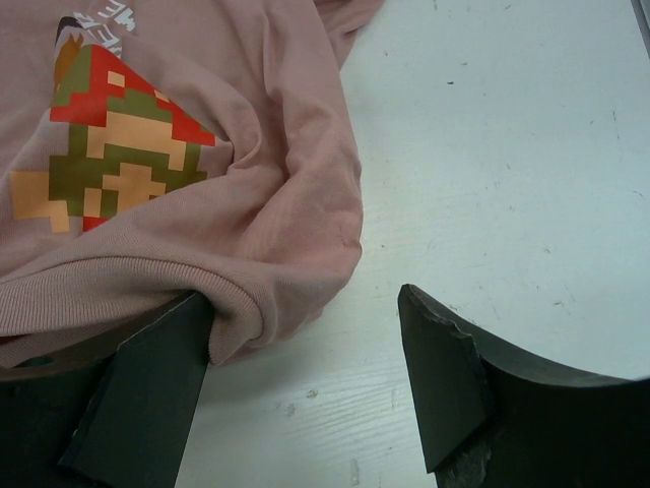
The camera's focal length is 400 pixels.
Input: Depth check: is the spot at (561, 150) in front of the spot at (408, 442) from the camera's point of view? Yes or no?
Output: no
Input: So how far away from us is the spot at (550, 442) in this picture? In mm, please.
Output: 56 millimeters
Input: Please tell me the depth of the spot at (331, 447) as seen from the camera. In mm, please.
Output: 232 millimeters
Input: camera to the spot at (572, 95) distance pls
In mm, please.
Output: 314 millimeters
Input: distance the spot at (572, 95) and the spot at (408, 442)
In mm, please.
Output: 291 millimeters
Input: Does the spot at (269, 186) lie beyond 100 millimeters of the camera? Yes or no?
Output: yes
